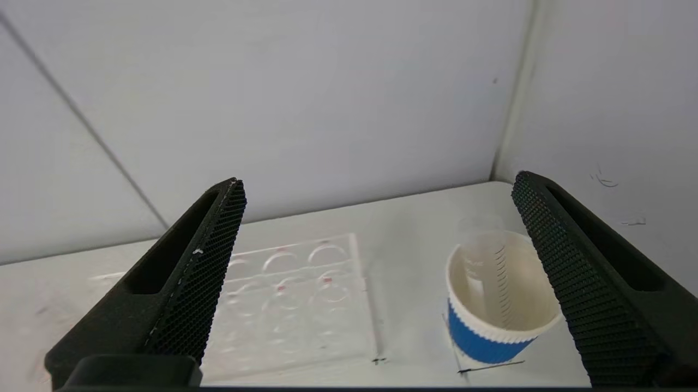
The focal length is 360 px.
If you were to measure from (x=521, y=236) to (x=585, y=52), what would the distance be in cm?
14.7

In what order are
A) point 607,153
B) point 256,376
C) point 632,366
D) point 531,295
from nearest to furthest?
point 632,366 → point 531,295 → point 607,153 → point 256,376

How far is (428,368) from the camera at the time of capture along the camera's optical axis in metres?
0.285

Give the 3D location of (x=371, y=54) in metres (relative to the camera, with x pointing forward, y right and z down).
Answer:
(0.308, 0.017, -0.127)

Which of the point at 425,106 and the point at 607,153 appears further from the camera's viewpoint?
the point at 425,106

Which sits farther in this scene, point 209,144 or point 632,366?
point 209,144

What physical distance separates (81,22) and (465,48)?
304mm

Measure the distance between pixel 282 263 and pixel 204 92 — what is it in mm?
175

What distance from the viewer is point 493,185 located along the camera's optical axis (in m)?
0.415

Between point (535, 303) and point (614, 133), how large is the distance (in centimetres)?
13.6

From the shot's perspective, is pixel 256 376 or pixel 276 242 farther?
pixel 276 242

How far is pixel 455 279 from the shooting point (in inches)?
9.48

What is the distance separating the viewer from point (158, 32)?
0.877 ft

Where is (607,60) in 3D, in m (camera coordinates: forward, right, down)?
(0.246, 0.179, -0.099)

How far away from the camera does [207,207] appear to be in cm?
10.9

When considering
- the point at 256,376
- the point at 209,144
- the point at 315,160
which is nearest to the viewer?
the point at 256,376

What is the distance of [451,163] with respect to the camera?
1.363 ft

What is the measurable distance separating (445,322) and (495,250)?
0.093 m

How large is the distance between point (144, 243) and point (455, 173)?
378mm

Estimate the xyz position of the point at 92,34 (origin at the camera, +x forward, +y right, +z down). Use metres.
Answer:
(0.261, -0.192, -0.124)

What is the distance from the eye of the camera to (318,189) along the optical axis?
1.353 ft

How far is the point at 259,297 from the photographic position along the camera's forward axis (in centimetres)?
33.4

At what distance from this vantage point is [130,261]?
15.52 inches
